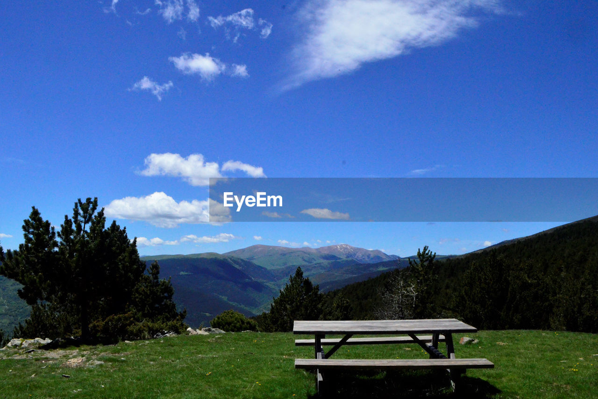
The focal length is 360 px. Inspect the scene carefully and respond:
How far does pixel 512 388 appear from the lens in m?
7.99

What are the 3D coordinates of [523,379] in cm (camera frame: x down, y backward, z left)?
(430, -864, -537)

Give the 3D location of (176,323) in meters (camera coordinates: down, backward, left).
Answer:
(8.54, -24.84, 8.40)

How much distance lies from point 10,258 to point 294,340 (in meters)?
15.9

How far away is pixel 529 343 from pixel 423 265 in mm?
21180

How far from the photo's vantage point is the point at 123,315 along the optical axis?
23.5 m

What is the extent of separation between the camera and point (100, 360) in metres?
12.0

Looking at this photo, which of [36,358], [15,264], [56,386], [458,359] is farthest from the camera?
[15,264]

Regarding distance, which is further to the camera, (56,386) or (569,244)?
(569,244)

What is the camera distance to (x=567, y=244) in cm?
7612

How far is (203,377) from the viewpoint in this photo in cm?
923

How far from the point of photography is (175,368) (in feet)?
34.6

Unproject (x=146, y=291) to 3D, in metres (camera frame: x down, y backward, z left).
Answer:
(7.76, -30.62, 12.88)

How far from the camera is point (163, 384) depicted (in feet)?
28.6

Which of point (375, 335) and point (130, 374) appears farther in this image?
point (375, 335)

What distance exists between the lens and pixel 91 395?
8125 mm

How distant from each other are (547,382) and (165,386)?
8970mm

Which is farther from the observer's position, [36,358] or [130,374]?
[36,358]

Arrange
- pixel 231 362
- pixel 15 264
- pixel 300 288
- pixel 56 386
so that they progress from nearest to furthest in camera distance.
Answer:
pixel 56 386, pixel 231 362, pixel 15 264, pixel 300 288

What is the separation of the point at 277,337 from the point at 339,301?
28573 millimetres

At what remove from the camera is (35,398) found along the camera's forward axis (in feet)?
26.2

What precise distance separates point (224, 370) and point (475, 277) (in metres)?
25.1

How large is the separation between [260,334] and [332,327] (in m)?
12.3
